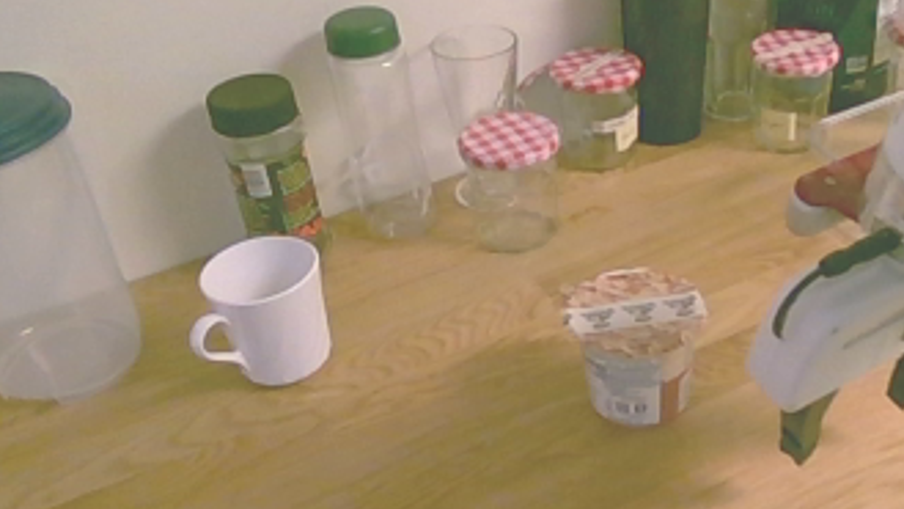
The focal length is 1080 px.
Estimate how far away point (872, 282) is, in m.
0.524
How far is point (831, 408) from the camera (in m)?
0.610
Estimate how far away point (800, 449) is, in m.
0.643
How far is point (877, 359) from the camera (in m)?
0.576
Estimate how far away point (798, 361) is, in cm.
52.8
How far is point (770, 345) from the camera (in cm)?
54.0
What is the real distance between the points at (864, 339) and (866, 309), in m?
0.030
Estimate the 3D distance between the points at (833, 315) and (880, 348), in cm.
6.9
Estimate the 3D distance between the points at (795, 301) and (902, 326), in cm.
8.7
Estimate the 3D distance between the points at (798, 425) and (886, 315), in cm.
10.8
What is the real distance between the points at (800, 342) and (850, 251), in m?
0.049
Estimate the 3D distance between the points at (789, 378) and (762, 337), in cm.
2.5
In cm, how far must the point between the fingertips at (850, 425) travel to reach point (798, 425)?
6.6
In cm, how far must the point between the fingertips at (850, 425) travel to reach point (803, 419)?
7.5
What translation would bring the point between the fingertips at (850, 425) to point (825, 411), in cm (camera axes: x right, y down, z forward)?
-3.0, -1.6, -7.2
